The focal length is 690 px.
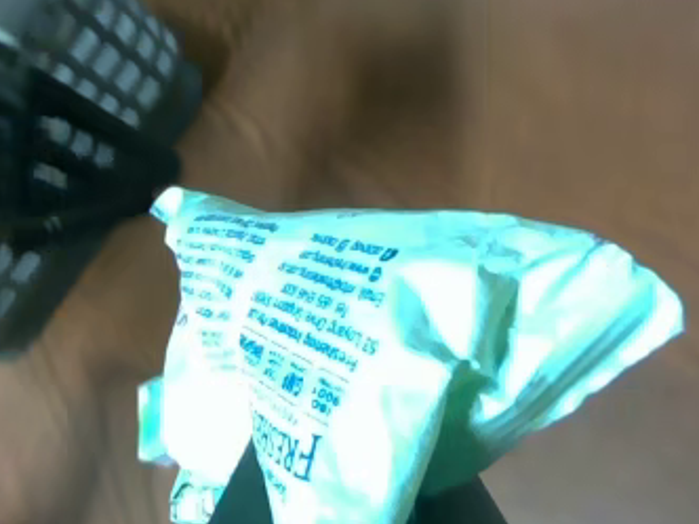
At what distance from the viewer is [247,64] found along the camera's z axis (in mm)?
579

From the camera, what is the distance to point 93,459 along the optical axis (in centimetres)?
49.6

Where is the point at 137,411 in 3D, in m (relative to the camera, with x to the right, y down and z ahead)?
(-0.151, 0.106, 0.489)

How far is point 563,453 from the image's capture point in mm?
312

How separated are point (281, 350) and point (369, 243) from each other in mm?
15

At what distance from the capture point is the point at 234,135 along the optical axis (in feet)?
1.80

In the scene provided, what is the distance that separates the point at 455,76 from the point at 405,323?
1.288 ft

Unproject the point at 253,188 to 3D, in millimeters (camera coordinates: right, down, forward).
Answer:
(-72, -55, 507)

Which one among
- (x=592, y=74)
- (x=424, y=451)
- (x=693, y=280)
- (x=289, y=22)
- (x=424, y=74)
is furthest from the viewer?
(x=289, y=22)

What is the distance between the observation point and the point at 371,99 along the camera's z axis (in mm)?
472

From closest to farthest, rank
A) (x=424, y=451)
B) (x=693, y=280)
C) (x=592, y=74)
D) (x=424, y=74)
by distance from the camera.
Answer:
(x=424, y=451) < (x=693, y=280) < (x=592, y=74) < (x=424, y=74)

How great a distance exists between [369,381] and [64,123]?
0.862ft

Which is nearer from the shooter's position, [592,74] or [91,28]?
[592,74]

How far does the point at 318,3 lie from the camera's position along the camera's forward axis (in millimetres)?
551

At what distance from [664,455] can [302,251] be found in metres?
0.26

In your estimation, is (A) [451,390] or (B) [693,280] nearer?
(A) [451,390]

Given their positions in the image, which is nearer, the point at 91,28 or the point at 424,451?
the point at 424,451

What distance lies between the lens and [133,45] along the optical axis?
1.696 ft

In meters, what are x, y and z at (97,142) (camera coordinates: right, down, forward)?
(-0.113, -0.054, 0.300)

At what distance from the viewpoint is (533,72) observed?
399 mm

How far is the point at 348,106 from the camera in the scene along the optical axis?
1.581ft

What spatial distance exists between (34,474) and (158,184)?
0.34 meters
